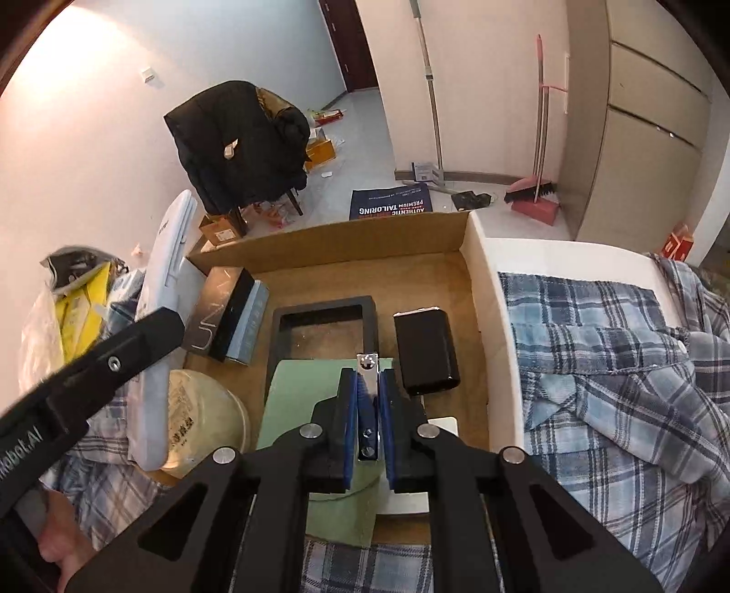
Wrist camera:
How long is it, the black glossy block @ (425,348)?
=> 4.4 centimetres
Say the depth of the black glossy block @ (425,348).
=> 13.8 centimetres
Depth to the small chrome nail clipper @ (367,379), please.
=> 11.4 centimetres
